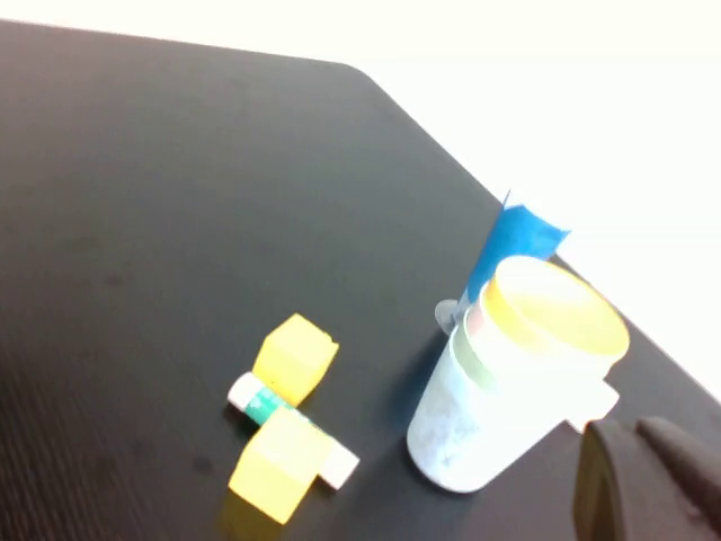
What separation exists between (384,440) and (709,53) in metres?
0.44

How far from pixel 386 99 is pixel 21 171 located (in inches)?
18.42

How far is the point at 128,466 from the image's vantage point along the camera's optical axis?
343mm

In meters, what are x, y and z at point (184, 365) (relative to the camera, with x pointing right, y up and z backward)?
(-0.099, -0.052, -0.405)

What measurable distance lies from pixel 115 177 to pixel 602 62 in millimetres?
464

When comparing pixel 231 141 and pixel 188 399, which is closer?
pixel 188 399

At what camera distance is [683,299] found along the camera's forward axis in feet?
2.04

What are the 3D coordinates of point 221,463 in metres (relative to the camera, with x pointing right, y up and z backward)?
(-0.069, -0.099, -0.363)

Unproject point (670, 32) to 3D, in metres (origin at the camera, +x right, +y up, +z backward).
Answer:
(0.285, 0.220, -0.612)

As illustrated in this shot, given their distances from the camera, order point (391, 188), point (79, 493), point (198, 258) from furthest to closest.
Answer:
point (391, 188)
point (198, 258)
point (79, 493)

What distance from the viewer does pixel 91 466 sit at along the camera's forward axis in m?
0.34

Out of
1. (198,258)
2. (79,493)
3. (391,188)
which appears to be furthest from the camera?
(391,188)

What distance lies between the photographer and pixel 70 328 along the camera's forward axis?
1.294ft

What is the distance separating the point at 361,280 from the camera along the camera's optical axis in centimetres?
53.5

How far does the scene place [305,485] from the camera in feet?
1.09

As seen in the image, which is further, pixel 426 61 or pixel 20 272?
pixel 426 61

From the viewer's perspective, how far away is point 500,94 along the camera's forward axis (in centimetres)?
75.4

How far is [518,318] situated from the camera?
1.070 ft

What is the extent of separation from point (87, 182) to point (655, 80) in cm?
49.8

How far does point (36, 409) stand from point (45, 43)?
414 millimetres

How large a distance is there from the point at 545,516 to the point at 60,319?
31.3 cm

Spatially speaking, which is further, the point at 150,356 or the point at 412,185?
the point at 412,185

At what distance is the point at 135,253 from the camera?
463mm
